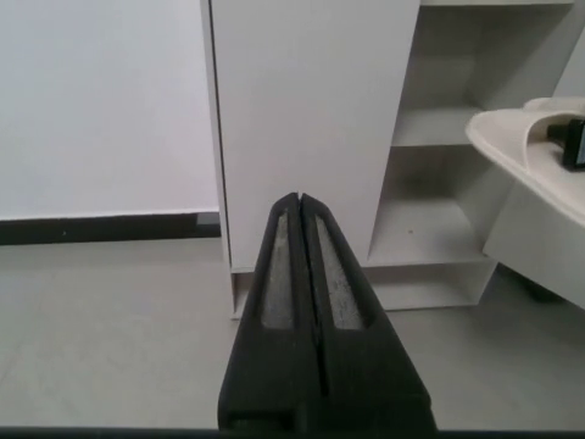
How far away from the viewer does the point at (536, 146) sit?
It's about 36 centimetres away.

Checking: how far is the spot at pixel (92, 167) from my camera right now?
The spot at pixel (92, 167) sits about 72 centimetres away.

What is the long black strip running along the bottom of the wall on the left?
It looks like a baseboard.

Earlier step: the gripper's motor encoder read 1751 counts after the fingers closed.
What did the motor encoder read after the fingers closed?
1751 counts

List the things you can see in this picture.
There are black gripper fingers, a white cabinet with open shelves, a pale wall with a black baseboard, a grey floor, and a white curved object with a black part.

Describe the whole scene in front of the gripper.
A dark gripper with its two fingers closed together points out over a plain grey floor. Behind it is a white cabinet with a flat panel and open, empty-looking shelves, next to a pale wall with a black baseboard. At the right edge, a white curved object with a small black part on it comes partly into view.

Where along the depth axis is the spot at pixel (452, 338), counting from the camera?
71 centimetres.

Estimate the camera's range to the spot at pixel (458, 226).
Somewhere near 73 centimetres.

